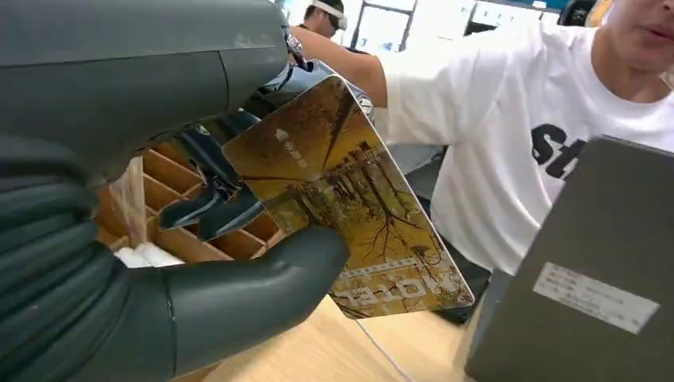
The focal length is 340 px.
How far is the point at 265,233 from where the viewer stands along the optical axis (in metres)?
0.290

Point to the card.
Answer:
(350, 207)
